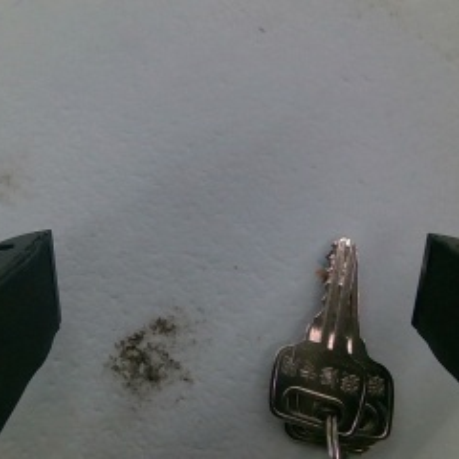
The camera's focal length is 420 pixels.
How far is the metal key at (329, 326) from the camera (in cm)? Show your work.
Actual size ≈ 5.3 cm
Edges: (309, 427), (347, 239)
Apparent size = √((347 − 309)² + (427 − 239)²) = 192 px
Depth = focal length × actual size / apparent size = 420 × 5.3 / 192 = 11.6 cm
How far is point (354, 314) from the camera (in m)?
0.115
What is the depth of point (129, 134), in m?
0.140
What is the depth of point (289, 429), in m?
0.109
